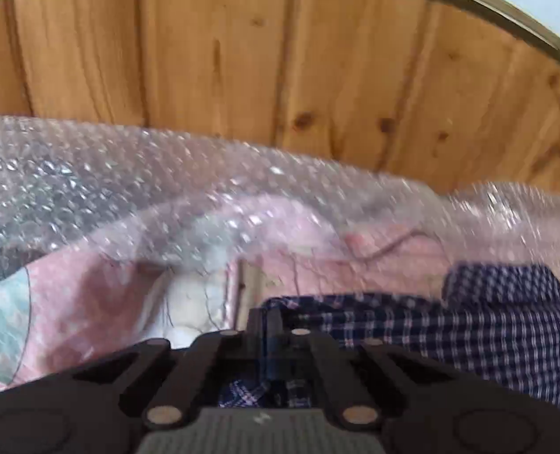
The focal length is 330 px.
(1) How far is the point at x=241, y=287 from me, looking through this camera? Tell me briefly.
Solution: Its depth is about 0.21 m.
(2) dist the point at x=375, y=370 to the point at x=132, y=257? Tell me briefly.
Solution: Estimated: 0.17 m.
(3) How far from the camera would you say the point at x=375, y=370 is? Tell me briefly.
Solution: The point at x=375, y=370 sits about 0.08 m away.
(4) How distant is the point at x=241, y=287 from the point at x=403, y=135? Tell me briefly.
Solution: ~0.18 m
(5) Determine the additional camera distance of the point at x=496, y=171 over the point at x=264, y=130. Tell me briefly.
Solution: Estimated 0.06 m.
